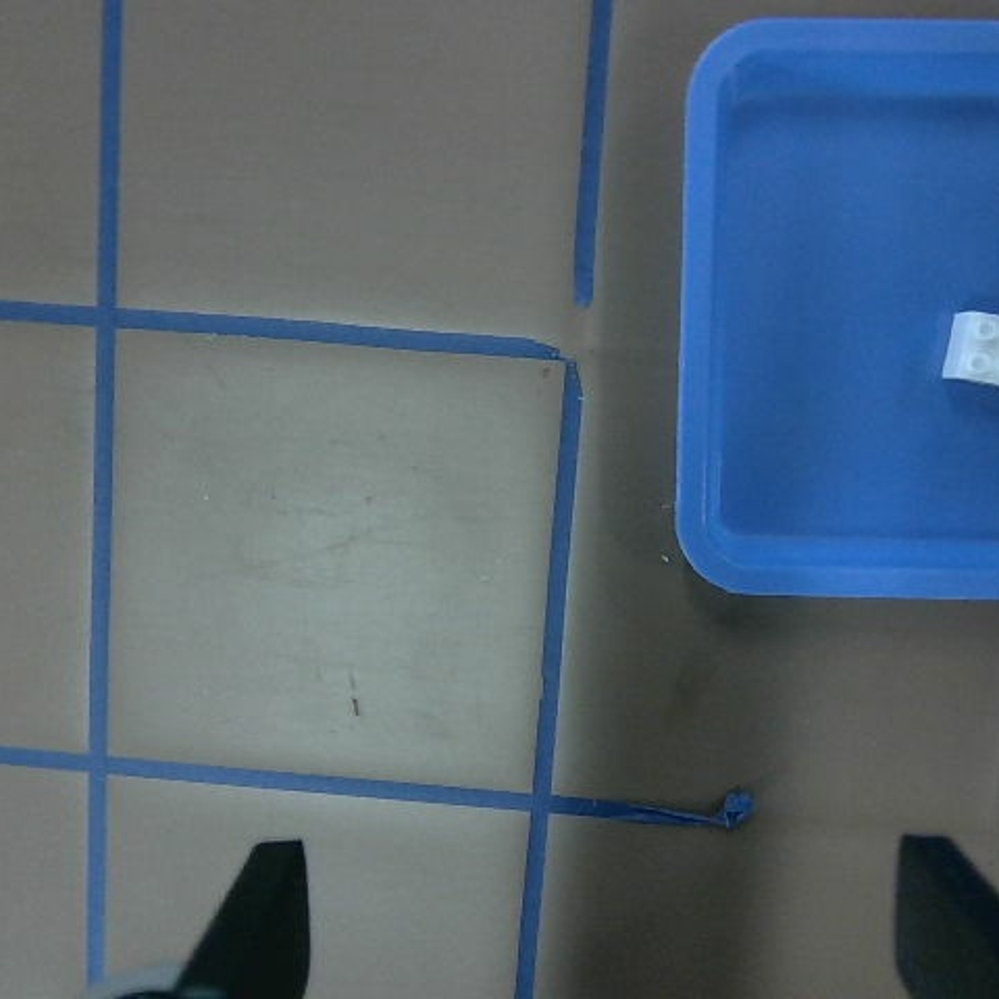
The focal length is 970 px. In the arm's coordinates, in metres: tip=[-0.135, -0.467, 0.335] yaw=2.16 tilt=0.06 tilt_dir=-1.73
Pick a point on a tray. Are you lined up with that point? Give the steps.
Tray: at (798, 479)
Spot straight below the gripper: (591, 566)
Offset right in the picture ≈ 0.105 m
Offset up in the picture ≈ 0.043 m
Picture right, in the arm's axes = (cos(yaw), sin(yaw)) = (cos(2.16), sin(2.16)) = (-0.556, 0.831)
Picture up, in the arm's axes = (-sin(yaw), cos(yaw)) = (-0.831, -0.556)
Move = offset right × picture right + offset up × picture up = 0.105 × (-0.556, 0.831) + 0.043 × (-0.831, -0.556) = (-0.094, 0.063) m
Goal = tip + move = (-0.135, -0.467) + (-0.094, 0.063) = (-0.229, -0.404) m
Length of the move = √((-0.094)² + 0.063²) = 0.113 m
Lined up (within 0.02 m)? 0.113 ≥ 0.02, so no
